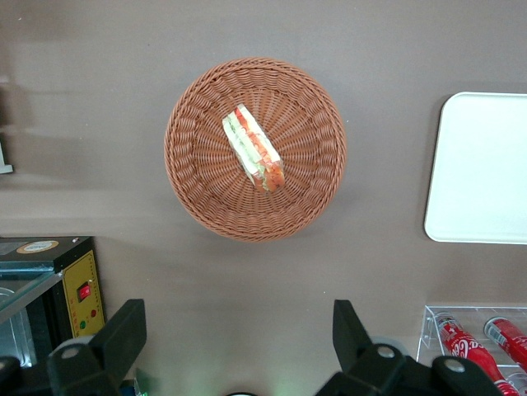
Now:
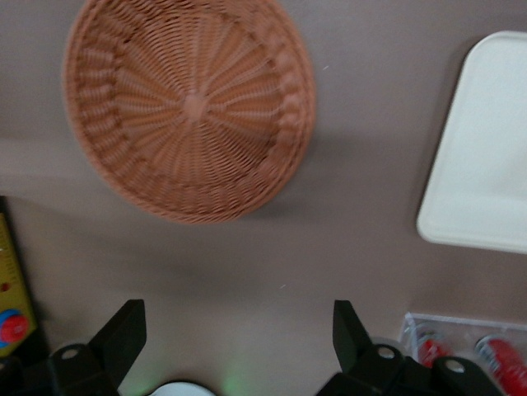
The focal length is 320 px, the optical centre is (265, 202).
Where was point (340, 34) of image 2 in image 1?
[356, 98]
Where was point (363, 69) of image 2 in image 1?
[374, 120]
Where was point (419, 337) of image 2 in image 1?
[439, 323]
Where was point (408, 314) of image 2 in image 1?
[427, 305]
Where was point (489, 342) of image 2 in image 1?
[495, 322]
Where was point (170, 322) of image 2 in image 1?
[229, 335]
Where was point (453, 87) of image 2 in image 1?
[436, 128]
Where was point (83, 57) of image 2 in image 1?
[178, 124]
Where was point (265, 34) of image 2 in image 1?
[306, 101]
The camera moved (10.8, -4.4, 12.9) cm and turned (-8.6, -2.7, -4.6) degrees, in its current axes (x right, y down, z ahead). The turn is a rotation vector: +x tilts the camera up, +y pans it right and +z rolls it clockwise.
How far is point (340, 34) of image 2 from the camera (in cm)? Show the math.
In image 1: (356, 98)
Lens distortion: small
Without the rotation = (356, 98) rotated by (8.6, 2.7, 4.6) degrees = (390, 49)
Shift in x = 390 - 340 = 50 px
Pixels from centre = 390 - 265 = 125 px
Depth = (focal length * move right - pixels from centre * move ahead) / shift = (320 * 10.8 - 125 * 12.9) / 50 = (3456 - 1612.5) / 50 = 1843.5 / 50 = 36.9 cm
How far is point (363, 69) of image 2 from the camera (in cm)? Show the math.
In image 1: (374, 120)
Lens distortion: small
Without the rotation = (374, 120) rotated by (8.6, 2.7, 4.6) degrees = (406, 75)
Shift in x = 406 - 363 = 43 px
Pixels from centre = 406 - 265 = 141 px
Depth = (focal length * move right - pixels from centre * move ahead) / shift = (320 * 10.8 - 141 * 12.9) / 43 = (3456 - 1818.9) / 43 = 1637.1 / 43 = 38.1 cm
